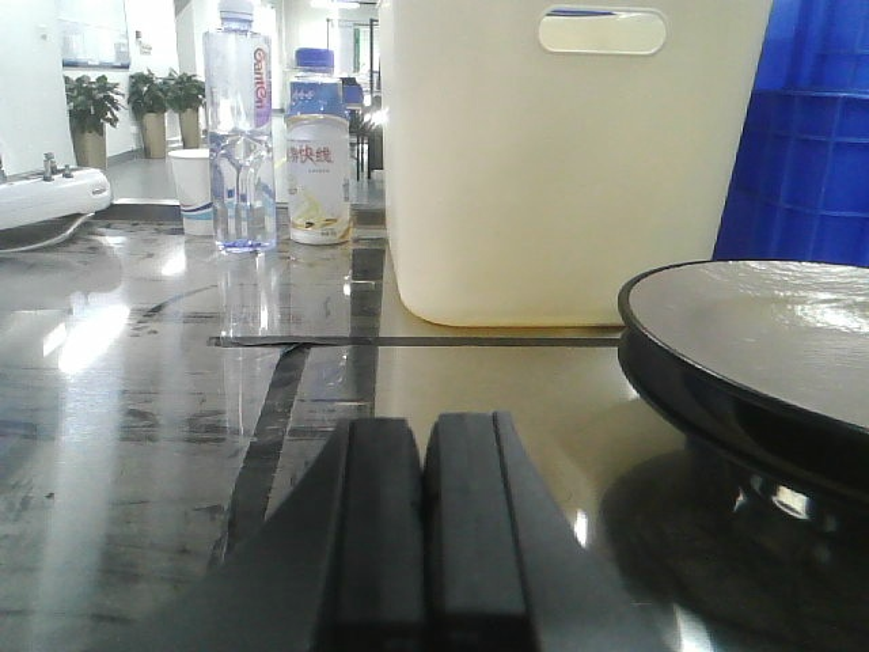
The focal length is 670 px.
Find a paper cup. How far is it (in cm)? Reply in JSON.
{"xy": [190, 190], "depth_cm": 68.4}
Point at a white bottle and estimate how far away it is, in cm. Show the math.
Position in the image: (319, 150)
Edges: (316, 76), (319, 245)
Apparent size = sqrt((319 - 316)^2 + (245 - 76)^2) = 169 px
Actual size: about 16.0 cm
Depth = focal length * actual size / apparent size = 670 * 16.0 / 169 = 63.4 cm
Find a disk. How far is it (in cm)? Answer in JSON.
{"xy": [761, 326], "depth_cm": 31.6}
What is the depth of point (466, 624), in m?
0.070
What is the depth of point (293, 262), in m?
0.607
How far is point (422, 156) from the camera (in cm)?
42.4
